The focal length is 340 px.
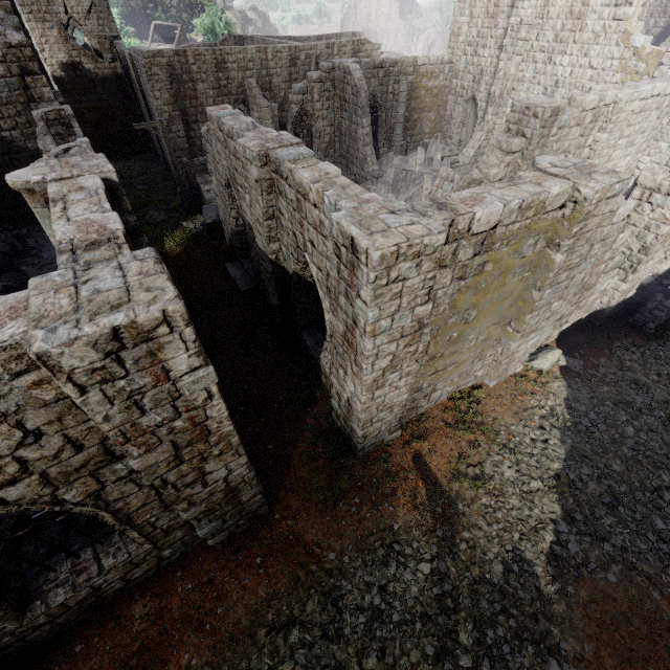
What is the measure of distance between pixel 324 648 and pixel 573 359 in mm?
10390

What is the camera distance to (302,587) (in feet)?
22.2

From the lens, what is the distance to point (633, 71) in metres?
16.4

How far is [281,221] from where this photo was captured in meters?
8.71

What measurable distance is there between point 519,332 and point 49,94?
2194 cm

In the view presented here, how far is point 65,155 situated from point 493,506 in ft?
50.4

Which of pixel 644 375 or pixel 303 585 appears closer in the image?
pixel 303 585

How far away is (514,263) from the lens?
690 centimetres

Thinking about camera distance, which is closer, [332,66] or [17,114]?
[17,114]

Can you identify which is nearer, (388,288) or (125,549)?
(388,288)

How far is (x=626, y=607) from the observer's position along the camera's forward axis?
6.32m

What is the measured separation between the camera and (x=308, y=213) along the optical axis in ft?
22.7

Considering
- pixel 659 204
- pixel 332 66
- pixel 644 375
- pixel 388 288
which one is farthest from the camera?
pixel 332 66

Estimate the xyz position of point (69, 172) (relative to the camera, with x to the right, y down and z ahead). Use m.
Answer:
(-4.82, -2.95, 6.08)

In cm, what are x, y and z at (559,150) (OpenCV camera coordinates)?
(899, -739, 1341)

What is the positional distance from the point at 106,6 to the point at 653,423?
43.4 m

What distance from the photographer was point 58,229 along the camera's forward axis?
4.50 metres

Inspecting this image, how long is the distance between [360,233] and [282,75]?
24.4 meters

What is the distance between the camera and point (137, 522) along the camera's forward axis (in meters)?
5.70

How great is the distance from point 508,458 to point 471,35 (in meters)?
27.8

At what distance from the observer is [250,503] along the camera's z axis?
22.6 feet

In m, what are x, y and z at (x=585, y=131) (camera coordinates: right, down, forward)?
(10.10, -8.20, 13.49)

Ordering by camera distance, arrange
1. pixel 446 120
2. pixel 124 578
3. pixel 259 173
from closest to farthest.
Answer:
pixel 124 578 < pixel 259 173 < pixel 446 120
